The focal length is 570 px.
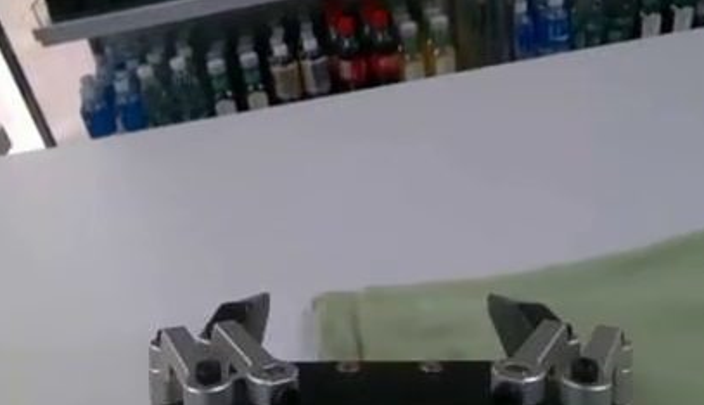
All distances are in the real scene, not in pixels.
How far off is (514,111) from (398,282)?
0.599 ft

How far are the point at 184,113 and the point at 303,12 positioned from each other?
397mm

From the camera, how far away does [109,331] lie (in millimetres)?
285

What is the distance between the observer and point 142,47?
1.392m

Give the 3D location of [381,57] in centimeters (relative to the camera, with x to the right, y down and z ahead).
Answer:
(6.5, -32.3, 126.2)

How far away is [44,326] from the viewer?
29.5cm

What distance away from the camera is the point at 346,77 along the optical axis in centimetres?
128.1

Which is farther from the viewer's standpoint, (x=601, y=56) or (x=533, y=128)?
(x=601, y=56)

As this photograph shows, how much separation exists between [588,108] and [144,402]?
0.329m

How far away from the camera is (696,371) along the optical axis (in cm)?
22.2

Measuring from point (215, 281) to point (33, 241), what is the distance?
0.459ft

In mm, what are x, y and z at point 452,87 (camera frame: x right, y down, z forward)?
(79, -91, 448)

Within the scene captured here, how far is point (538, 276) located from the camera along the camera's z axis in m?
0.275

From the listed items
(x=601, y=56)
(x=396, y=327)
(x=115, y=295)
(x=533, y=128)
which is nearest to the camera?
(x=396, y=327)

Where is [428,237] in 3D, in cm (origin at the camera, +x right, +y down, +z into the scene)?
(4.1, 1.9, 31.1)

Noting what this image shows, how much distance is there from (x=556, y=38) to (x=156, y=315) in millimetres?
1219

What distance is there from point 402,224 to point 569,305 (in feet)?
0.333

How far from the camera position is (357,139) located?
1.331 feet

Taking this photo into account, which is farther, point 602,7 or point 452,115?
point 602,7

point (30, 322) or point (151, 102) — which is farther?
point (151, 102)

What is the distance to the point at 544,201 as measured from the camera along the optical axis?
322 mm

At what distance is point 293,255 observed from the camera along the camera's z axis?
1.031 ft

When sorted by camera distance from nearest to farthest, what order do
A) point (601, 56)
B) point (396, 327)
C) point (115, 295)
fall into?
point (396, 327) → point (115, 295) → point (601, 56)
